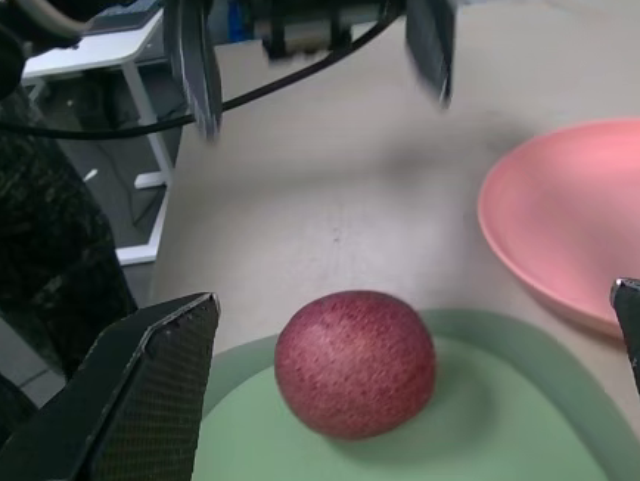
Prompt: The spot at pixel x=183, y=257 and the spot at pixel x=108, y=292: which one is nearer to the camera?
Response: The spot at pixel x=183, y=257

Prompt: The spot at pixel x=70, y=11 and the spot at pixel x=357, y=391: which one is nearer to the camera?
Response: The spot at pixel x=357, y=391

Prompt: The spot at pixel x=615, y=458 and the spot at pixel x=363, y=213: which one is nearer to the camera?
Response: The spot at pixel x=615, y=458

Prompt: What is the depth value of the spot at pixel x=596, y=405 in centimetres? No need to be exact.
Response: Roughly 23cm

